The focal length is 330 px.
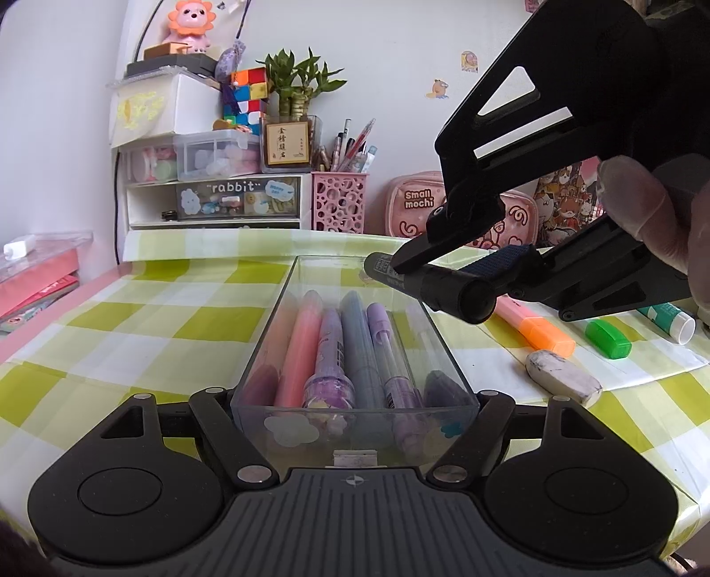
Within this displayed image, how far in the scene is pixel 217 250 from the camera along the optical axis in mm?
311

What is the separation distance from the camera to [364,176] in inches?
15.99

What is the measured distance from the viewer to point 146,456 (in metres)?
0.06

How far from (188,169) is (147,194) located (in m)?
0.08

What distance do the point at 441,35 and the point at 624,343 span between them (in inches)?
19.04

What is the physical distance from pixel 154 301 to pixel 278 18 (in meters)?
0.44

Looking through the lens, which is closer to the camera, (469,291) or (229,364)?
(469,291)

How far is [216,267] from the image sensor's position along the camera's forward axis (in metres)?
0.33

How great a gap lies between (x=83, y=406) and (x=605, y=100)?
0.25m

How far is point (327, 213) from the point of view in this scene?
1.395 feet

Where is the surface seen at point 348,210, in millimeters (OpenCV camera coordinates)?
(-9, -115, 424)

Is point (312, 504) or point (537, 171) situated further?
point (537, 171)

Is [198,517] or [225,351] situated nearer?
[198,517]

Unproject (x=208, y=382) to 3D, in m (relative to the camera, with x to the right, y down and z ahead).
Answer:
(-0.077, 0.044, 0.159)

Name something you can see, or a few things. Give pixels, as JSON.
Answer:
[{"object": "pastel pens", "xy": [337, 351]}, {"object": "clear tray", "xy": [355, 408]}]

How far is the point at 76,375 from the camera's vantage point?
142 mm

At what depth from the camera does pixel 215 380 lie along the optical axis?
0.16 m

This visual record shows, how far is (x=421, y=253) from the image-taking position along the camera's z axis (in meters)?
0.14
